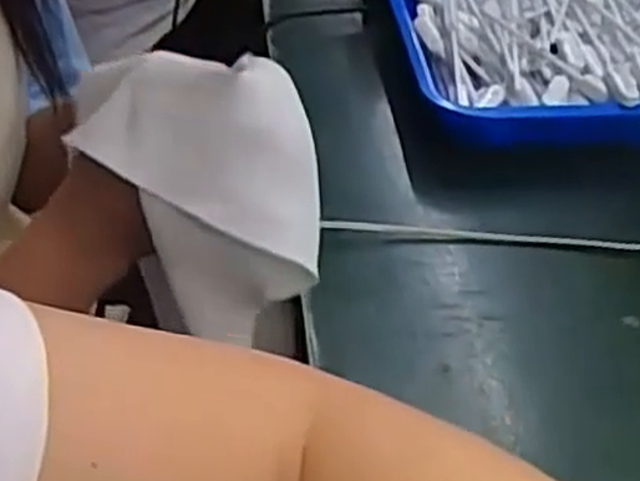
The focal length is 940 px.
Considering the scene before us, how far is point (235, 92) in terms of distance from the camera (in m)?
0.476

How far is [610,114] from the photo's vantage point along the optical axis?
0.666 metres

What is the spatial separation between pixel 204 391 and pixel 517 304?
12.23 inches

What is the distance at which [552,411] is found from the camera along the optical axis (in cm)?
50.4

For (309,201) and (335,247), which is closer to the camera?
(309,201)

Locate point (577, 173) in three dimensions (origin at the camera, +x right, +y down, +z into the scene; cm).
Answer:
(19.4, -5.0, 69.0)

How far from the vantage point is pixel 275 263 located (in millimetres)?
501

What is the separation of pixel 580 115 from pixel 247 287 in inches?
11.69

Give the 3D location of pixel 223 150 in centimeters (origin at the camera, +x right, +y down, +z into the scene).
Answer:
(-4.9, -4.6, 49.2)

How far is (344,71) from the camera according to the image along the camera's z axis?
0.812 metres

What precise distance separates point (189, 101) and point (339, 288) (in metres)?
0.145

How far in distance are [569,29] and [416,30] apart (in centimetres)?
12.7

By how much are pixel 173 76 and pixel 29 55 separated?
0.797 ft

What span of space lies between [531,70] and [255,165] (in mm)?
322

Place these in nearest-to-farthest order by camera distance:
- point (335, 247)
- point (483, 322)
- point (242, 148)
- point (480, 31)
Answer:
1. point (242, 148)
2. point (483, 322)
3. point (335, 247)
4. point (480, 31)

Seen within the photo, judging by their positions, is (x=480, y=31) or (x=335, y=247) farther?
(x=480, y=31)

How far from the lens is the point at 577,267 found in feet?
1.958

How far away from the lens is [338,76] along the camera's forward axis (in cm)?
80.7

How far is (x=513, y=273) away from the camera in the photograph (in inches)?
23.34

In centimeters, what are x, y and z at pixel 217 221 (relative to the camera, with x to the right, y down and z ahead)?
(-5.1, -1.0, 48.4)

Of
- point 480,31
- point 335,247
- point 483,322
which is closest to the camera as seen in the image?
point 483,322

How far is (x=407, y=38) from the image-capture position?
2.574 ft

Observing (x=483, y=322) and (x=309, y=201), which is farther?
(x=483, y=322)
